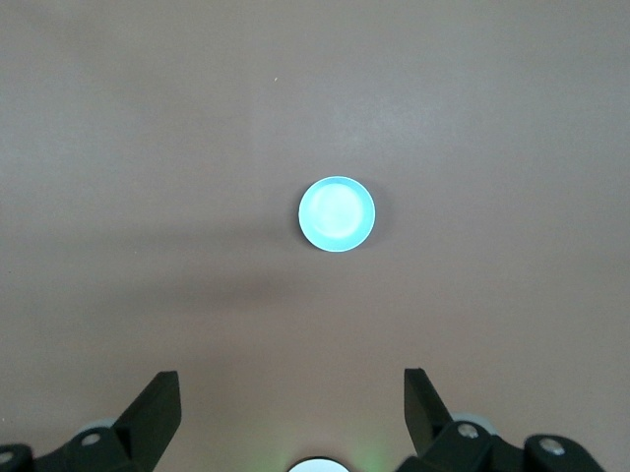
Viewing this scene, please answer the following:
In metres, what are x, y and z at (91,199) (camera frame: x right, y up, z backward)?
(-0.374, 0.064, -0.625)

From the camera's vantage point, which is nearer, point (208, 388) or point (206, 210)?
point (206, 210)

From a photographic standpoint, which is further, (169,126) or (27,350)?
(27,350)

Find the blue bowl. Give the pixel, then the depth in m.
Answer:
(337, 214), 0.629 m

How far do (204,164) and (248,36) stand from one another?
209 millimetres

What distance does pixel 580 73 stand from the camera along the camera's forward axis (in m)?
0.592

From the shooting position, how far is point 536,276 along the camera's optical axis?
2.156 ft

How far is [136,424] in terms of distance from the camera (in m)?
0.115

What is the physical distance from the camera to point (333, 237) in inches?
24.93

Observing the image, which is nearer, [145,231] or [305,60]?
[305,60]

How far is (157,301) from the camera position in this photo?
0.659 m

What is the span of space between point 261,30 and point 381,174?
289mm

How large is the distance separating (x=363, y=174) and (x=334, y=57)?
0.612ft

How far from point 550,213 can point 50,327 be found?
88.7 centimetres

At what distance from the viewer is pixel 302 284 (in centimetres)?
65.8

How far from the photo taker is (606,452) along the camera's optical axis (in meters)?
0.724

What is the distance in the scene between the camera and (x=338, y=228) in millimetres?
633

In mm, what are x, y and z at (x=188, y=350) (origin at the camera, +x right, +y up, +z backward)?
(-230, -202, -678)
